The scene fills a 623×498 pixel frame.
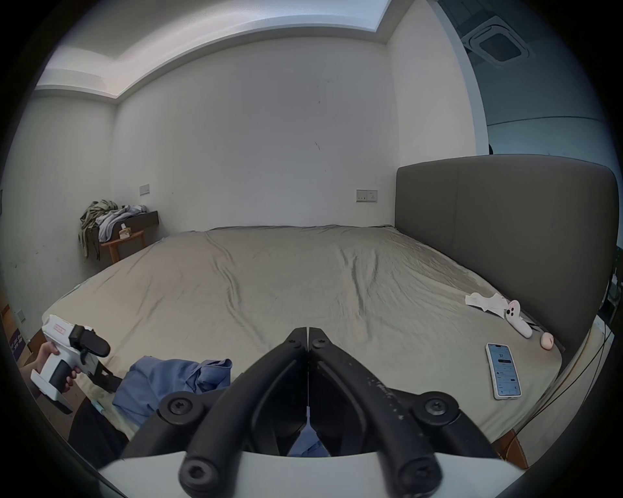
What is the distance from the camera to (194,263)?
2.514ft

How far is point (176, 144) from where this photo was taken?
4.003ft

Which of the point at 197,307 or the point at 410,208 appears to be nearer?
the point at 197,307

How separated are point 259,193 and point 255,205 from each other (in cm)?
10.8

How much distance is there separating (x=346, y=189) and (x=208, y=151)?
1227 mm

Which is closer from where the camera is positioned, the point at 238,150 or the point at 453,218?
the point at 453,218

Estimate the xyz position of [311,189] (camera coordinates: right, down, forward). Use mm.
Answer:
(-6, -473, 1404)

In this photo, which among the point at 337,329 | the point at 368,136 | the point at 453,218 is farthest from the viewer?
the point at 368,136

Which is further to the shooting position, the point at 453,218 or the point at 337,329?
the point at 453,218

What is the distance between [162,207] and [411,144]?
2.274 m

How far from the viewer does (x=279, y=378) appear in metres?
0.062

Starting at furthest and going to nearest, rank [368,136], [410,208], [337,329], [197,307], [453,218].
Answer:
[368,136] > [410,208] > [453,218] > [197,307] > [337,329]

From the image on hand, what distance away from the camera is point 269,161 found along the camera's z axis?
1.328 m

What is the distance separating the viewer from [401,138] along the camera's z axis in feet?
3.978

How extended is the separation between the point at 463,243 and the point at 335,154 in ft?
3.604

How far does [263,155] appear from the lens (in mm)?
1307

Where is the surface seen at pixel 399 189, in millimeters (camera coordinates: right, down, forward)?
(682, -469, 1283)

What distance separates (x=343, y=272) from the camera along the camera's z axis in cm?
68.4

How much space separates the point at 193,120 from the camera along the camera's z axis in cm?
115.8

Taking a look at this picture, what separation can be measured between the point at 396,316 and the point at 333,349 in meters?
0.422

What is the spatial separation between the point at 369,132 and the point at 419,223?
0.835m

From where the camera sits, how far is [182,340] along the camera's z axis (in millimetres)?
330

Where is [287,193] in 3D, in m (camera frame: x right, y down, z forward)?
(-0.189, -0.449, 1.413)
